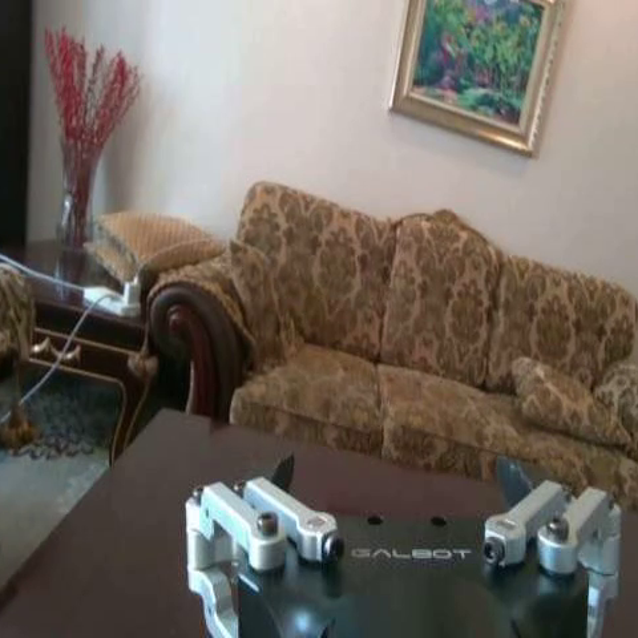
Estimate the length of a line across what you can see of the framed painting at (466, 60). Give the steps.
Real span ≈ 79.3 cm
Edges: (400, 47), (549, 78)
Apparent span = √((549 - 400)² + (78 - 47)²) = 152 px
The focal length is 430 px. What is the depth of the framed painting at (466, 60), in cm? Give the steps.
Distance from the camera = focal length · real span / apparent span = 430 · 79.3 / 152 = 224.3 cm
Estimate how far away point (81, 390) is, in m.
2.028
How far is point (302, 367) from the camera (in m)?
1.693
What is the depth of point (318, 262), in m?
2.040
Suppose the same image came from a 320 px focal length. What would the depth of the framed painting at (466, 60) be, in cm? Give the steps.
Distance from the camera = focal length · real span / apparent span = 320 · 79.3 / 152 = 166.9 cm
